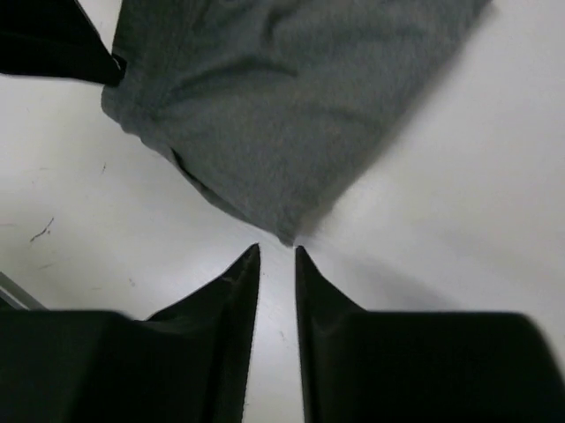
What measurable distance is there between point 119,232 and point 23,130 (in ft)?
0.55

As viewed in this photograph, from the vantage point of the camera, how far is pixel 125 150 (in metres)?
0.35

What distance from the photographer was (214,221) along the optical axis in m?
0.32

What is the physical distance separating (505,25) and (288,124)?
0.18 m

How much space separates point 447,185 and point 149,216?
0.893ft

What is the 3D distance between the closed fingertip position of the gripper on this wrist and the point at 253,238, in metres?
0.17

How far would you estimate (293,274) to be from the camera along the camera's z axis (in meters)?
0.30

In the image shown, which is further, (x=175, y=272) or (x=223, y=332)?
(x=175, y=272)

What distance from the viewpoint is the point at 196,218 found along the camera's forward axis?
0.33m

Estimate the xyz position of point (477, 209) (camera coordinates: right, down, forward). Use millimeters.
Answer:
(146, 0, 269)

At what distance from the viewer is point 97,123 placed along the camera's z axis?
35.6cm

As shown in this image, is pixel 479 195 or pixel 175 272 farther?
pixel 175 272

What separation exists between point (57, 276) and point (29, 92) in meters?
0.21

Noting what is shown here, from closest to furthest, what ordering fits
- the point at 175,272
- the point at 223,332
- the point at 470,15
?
1. the point at 223,332
2. the point at 470,15
3. the point at 175,272

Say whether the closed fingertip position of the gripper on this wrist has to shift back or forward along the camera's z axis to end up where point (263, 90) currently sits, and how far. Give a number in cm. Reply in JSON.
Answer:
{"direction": "forward", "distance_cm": 11.5}

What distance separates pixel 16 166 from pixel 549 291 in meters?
0.53

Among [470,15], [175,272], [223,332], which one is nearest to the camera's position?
[223,332]

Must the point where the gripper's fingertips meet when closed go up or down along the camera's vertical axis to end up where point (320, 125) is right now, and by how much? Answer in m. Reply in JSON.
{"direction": "up", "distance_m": 0.080}

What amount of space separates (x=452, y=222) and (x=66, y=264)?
0.38 meters

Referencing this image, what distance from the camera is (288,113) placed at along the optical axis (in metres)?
0.26

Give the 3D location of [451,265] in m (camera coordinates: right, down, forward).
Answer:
(0.127, 0.045, 0.273)

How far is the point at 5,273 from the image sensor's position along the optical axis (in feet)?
1.26

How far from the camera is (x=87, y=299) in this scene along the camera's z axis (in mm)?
357

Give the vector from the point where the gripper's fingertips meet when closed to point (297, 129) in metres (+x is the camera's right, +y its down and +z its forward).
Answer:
(0.011, -0.078, 0.107)

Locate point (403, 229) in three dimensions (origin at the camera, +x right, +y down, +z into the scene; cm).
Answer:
(9.2, 1.7, 28.1)

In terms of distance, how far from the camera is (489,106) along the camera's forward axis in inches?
10.51

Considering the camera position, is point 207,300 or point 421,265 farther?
point 421,265
